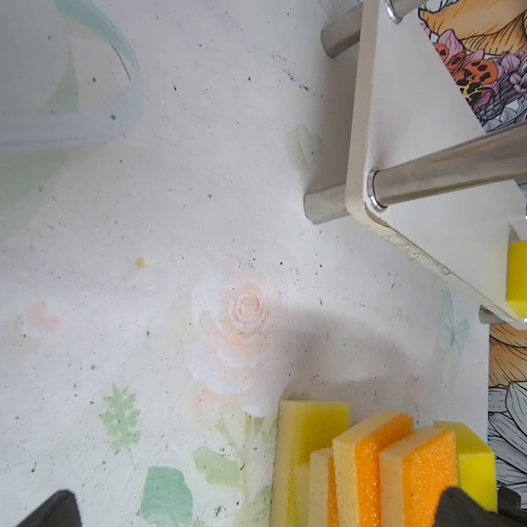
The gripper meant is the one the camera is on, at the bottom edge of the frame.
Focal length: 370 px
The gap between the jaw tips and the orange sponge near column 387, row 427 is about 16.6 centimeters.
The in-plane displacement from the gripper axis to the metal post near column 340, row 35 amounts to 7.2 centimeters to the right and 14.3 centimeters up.
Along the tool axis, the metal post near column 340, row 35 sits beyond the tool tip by 34.3 centimeters.
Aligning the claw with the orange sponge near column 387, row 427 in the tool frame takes 8.2 centimeters to the right and 8.6 centimeters down.
